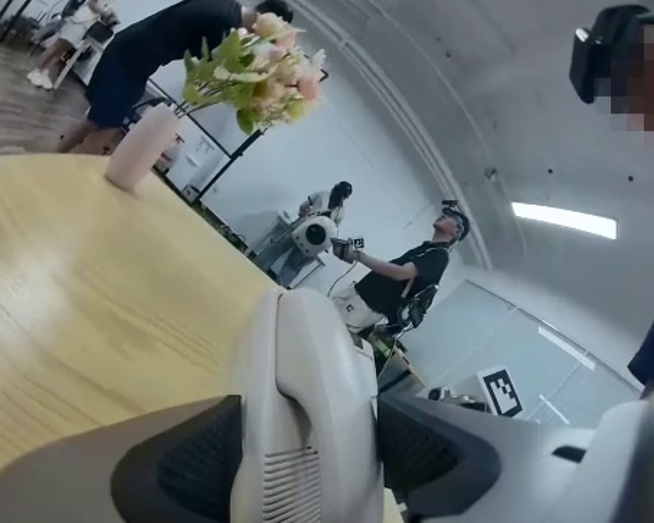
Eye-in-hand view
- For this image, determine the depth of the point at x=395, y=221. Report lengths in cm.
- ~342.9 centimeters
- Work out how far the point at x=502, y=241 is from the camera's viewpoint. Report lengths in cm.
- ~360.8 centimeters
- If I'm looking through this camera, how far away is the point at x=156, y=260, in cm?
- ~21.1 centimeters
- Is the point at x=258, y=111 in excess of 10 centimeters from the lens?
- Yes
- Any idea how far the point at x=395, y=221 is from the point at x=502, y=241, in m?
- ~2.240 meters
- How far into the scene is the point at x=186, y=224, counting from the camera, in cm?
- ~34.4 centimeters
